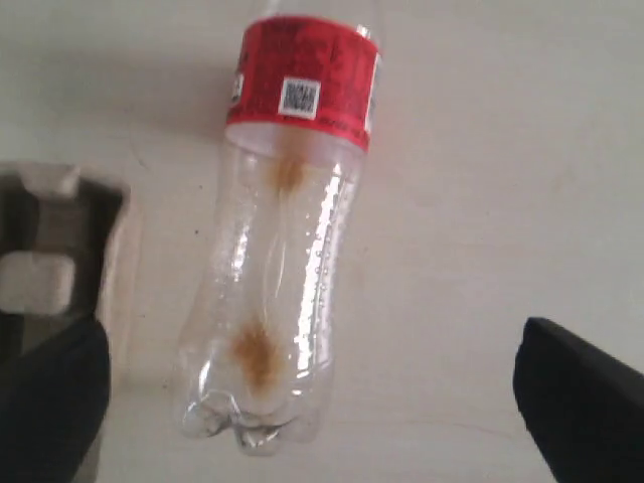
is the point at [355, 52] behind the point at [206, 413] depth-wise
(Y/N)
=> N
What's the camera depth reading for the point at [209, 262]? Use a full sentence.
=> The distance between the lens and the point at [209, 262] is 9.0 inches.
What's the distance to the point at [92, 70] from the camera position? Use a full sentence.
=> In camera coordinates, the point at [92, 70] has a depth of 9.3 inches.
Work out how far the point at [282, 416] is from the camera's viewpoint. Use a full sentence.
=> Relative to the camera, the point at [282, 416] sits at a depth of 8.7 inches.
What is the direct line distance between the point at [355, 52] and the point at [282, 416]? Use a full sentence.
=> The point at [355, 52] and the point at [282, 416] are 6.2 inches apart.
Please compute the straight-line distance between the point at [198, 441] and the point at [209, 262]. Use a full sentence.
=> A straight line from the point at [198, 441] to the point at [209, 262] would be 3.1 inches long.
